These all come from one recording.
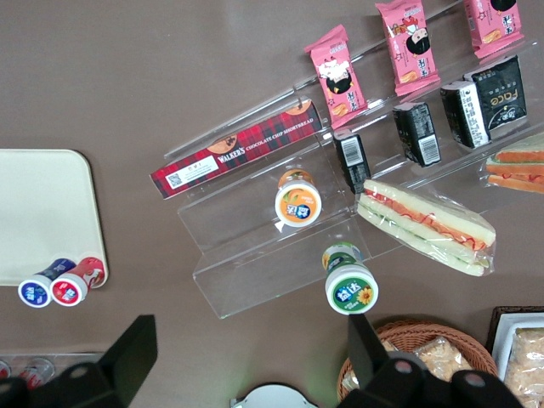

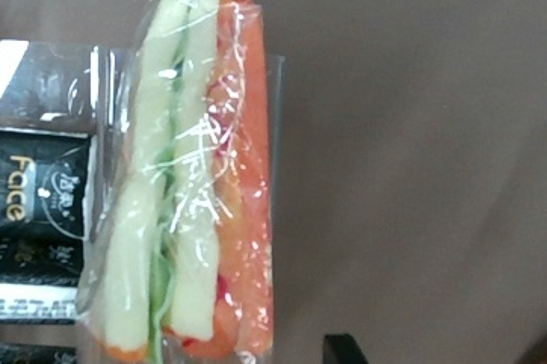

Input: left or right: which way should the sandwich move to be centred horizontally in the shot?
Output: right
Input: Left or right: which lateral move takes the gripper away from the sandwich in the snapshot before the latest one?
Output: left
